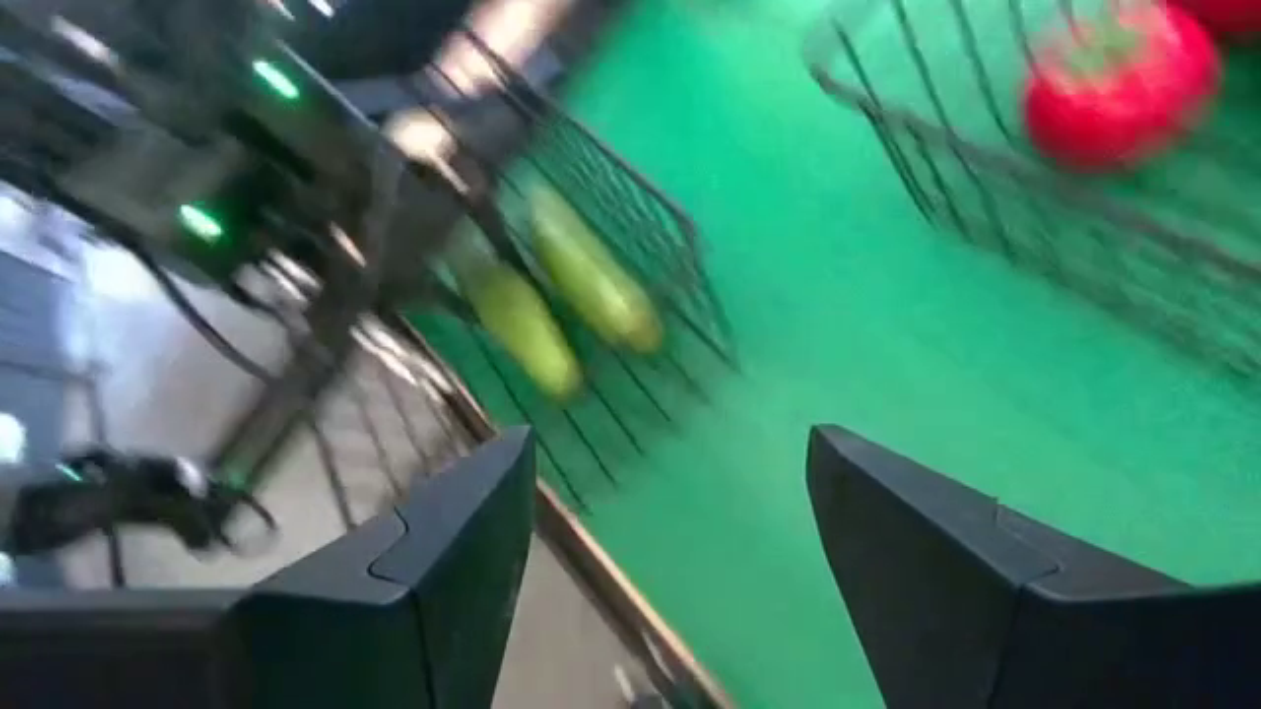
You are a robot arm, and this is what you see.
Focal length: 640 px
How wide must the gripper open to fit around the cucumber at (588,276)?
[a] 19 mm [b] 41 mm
[b]
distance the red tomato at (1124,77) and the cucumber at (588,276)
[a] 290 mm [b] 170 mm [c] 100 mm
[a]
